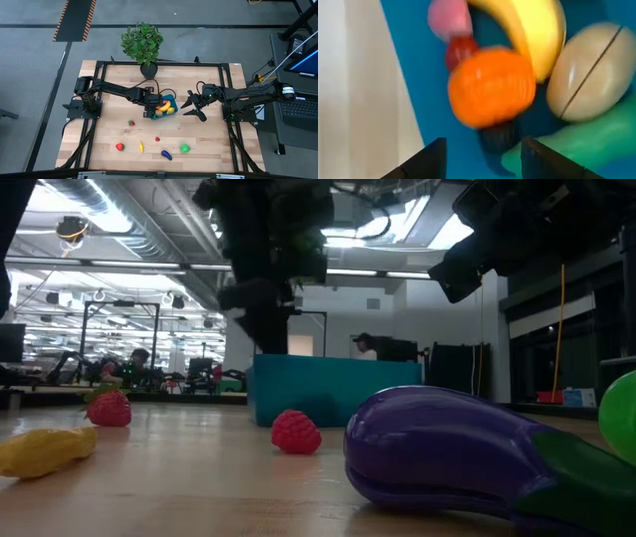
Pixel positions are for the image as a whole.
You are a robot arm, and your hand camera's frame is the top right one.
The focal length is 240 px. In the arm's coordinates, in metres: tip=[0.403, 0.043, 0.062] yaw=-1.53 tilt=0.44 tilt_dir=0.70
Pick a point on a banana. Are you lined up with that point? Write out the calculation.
Banana: pixel (524, 5)
Going straight down, the gripper lands at: (497, 139)
Gap right in the image ≈ 0.017 m
Gap up in the image ≈ 0.074 m
Image right, in the arm's axes = (cos(yaw), sin(yaw)) = (cos(-1.53), sin(-1.53)) = (0.041, -0.999)
Image up, in the arm's axes = (-sin(yaw), cos(yaw)) = (0.999, 0.041)
Move = gap right · image right + gap up · image up = 0.017 · (0.041, -0.999) + 0.074 · (0.999, 0.041) = (0.075, -0.014) m
New position = tip + move = (0.403, 0.043) + (0.075, -0.014) = (0.478, 0.029) m
Length of the move = √(0.075² + (-0.014)²) = 0.076 m
Lined up (within 0.02 m)? 0.076 ≥ 0.02, so no
